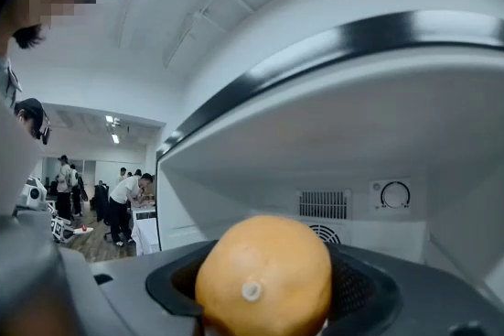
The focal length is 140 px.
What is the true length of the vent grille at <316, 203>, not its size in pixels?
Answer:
8.9cm
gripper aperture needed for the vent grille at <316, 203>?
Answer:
5.0cm
